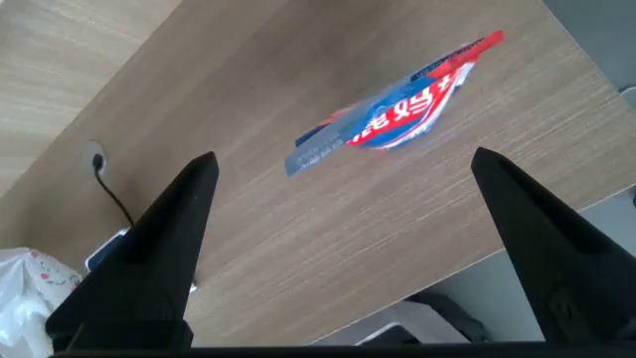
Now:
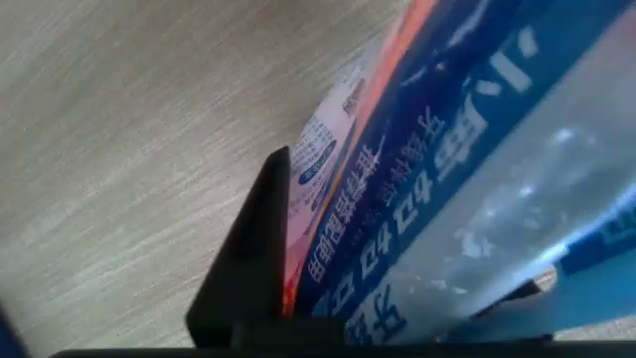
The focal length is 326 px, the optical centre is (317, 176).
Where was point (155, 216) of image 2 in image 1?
[260, 168]
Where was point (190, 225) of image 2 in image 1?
[280, 171]
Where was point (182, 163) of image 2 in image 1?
[275, 137]
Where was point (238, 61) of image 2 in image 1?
[306, 79]
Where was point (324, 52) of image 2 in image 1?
[351, 69]
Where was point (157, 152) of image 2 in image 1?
[261, 132]
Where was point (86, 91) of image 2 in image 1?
[222, 104]
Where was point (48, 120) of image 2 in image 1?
[199, 122]
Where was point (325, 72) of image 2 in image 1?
[352, 79]
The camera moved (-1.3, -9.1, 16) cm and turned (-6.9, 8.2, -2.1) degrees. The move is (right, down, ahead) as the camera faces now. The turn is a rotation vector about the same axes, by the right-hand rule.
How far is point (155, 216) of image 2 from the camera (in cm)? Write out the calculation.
Same point in image 1: (260, 168)
Lens distortion: small
Without the rotation = (260, 168) rotated by (6.9, -8.2, 2.1) degrees = (210, 124)
Disparity in y = 124 - 216 = -92 px
Pixels from centre = 124 - 176 = -52 px
Depth = (focal length * move down - pixels from centre * move ahead) / disparity = (326 * (-9.1) - (-52) * 16) / (-92) = (-2966.6 - (-832)) / (-92) = -2134.6 / (-92) = 23.2 cm
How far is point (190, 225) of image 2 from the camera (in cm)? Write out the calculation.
Same point in image 1: (280, 171)
Lens distortion: small
Without the rotation = (280, 171) rotated by (6.9, -8.2, 2.1) degrees = (232, 128)
Disparity in y = 128 - 225 = -97 px
Pixels from centre = 128 - 176 = -48 px
Depth = (focal length * move down - pixels from centre * move ahead) / disparity = (326 * (-9.1) - (-48) * 16) / (-97) = (-2966.6 - (-768)) / (-97) = -2198.6 / (-97) = 22.7 cm
